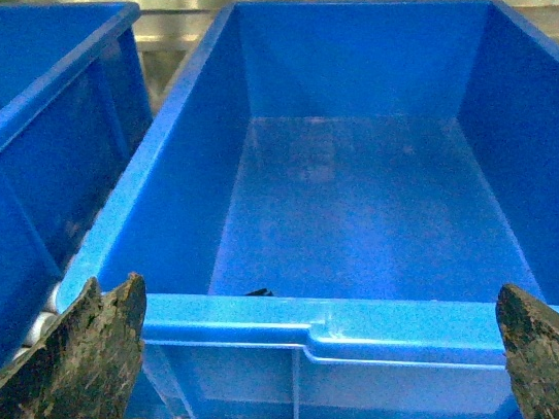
- Please give distance of the box at column 370, row 314 from the spot at column 480, row 147. [inches] Answer in JSON.
- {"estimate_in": 17.5}
- quick check: the box at column 370, row 314 or the spot at column 163, row 140 closer to cam? Answer in JSON.
- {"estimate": "box at column 370, row 314"}
- At what distance from the camera does the spot at column 333, row 276 appear, in inches? Answer in JSON.
- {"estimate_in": 16.0}
- The spot at column 480, row 147 is how far from the camera, in inches? Answer in JSON.
- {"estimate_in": 20.8}
- Tell me how much more distant the spot at column 473, row 124 is than the spot at column 549, row 376. [inches] Answer in JSON.
- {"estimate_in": 18.5}
